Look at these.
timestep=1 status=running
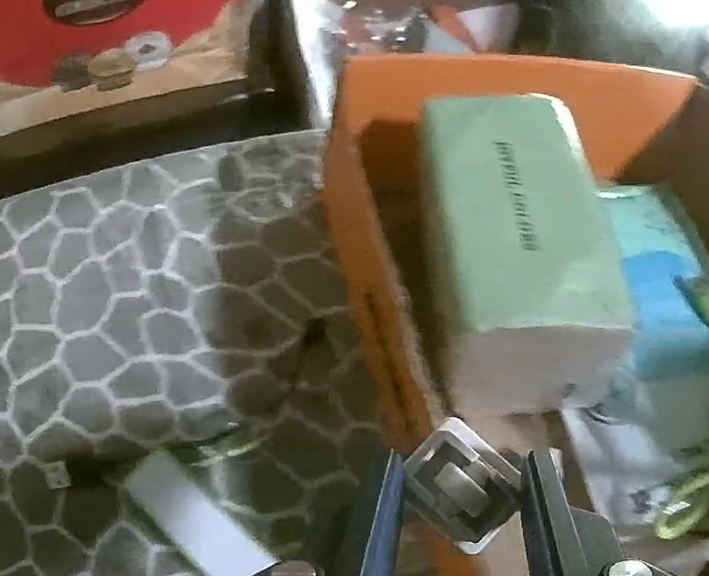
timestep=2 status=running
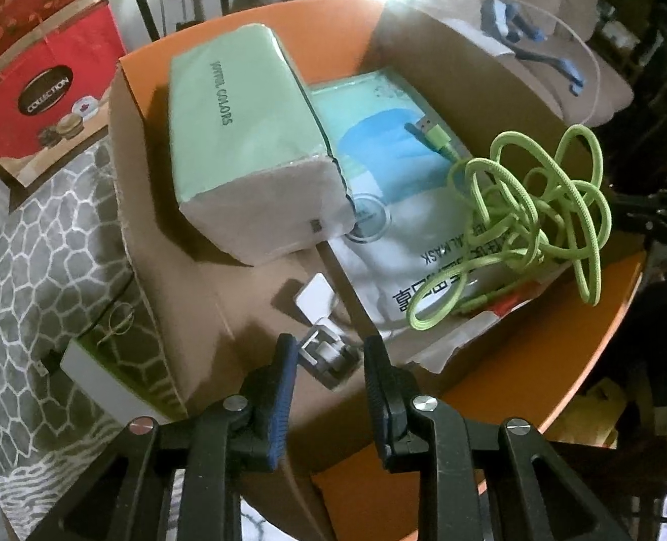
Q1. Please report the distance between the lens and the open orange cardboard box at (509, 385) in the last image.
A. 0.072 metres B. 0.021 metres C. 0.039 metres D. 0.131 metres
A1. D

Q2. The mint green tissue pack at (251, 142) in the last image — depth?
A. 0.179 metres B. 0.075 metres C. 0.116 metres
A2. C

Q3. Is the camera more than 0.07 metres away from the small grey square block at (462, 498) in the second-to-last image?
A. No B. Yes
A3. B

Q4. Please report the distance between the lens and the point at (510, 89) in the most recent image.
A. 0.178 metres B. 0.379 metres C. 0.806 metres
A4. A

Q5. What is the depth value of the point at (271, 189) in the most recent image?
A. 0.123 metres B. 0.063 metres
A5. A

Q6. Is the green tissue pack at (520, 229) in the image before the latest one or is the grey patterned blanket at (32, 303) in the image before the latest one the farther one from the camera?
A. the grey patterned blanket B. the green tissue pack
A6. A

